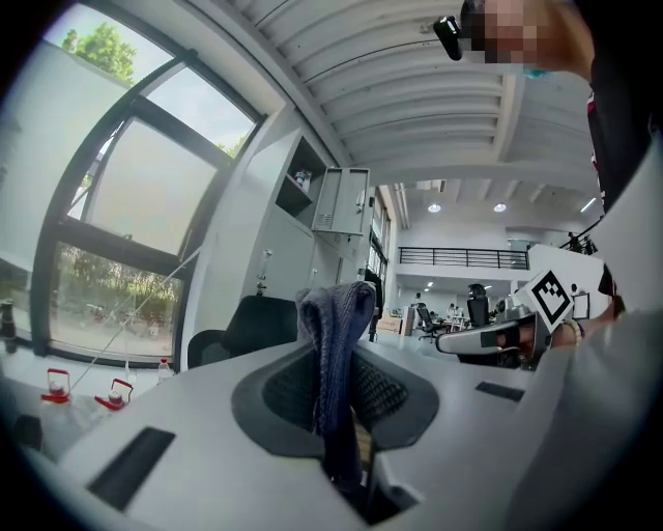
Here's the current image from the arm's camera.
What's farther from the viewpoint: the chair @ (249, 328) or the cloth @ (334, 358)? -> The chair.
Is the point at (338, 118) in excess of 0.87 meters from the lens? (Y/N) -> Y.
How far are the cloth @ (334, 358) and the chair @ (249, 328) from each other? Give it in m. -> ~0.426 meters.
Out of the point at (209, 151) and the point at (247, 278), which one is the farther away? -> The point at (209, 151).
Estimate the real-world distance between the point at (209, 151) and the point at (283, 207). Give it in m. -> ~0.767 meters.
